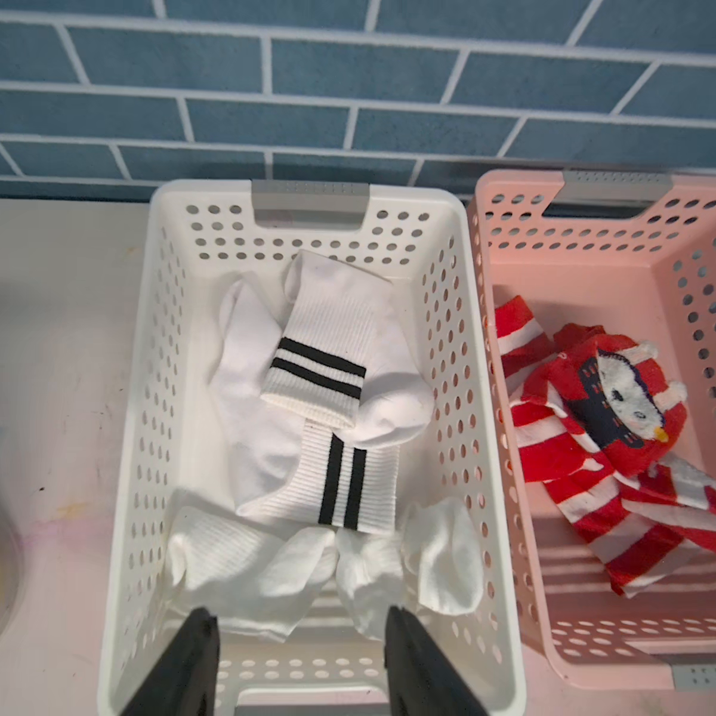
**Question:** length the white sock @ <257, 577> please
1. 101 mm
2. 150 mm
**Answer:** 1. 101 mm

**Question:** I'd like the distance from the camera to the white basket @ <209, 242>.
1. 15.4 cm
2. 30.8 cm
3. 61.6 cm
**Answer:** 2. 30.8 cm

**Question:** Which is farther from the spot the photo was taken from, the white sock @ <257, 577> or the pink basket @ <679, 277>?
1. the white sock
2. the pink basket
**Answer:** 2. the pink basket

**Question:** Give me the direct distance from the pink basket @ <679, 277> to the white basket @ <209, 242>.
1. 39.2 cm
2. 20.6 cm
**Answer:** 1. 39.2 cm

